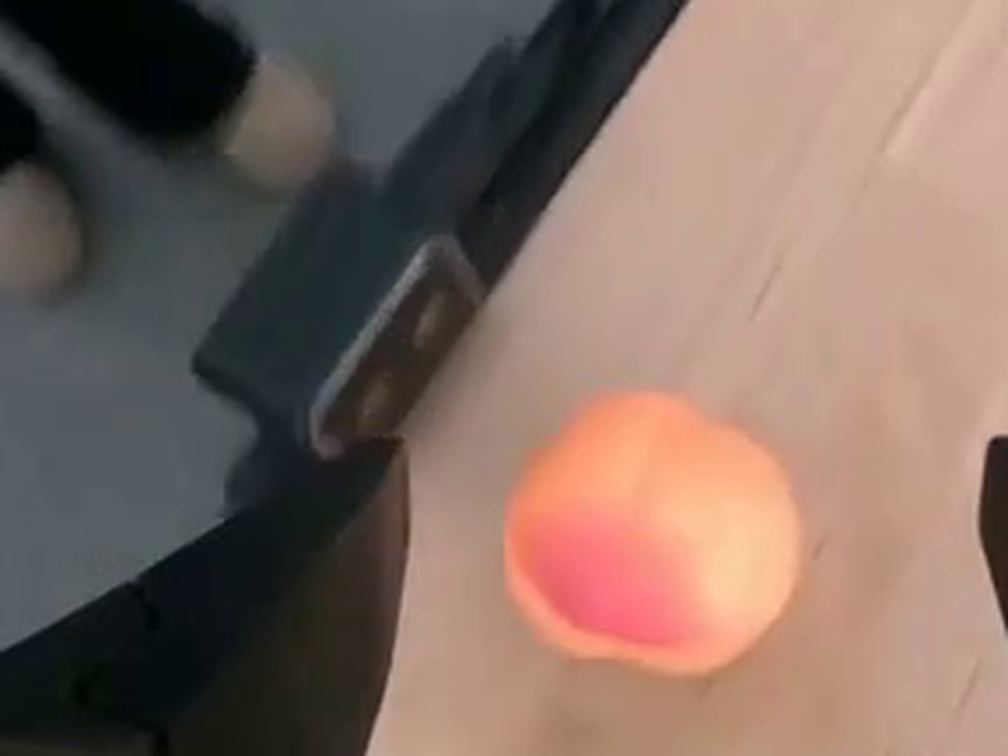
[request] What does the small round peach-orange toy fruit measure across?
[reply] 53 millimeters.
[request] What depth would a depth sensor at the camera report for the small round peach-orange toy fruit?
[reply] 191 millimeters.
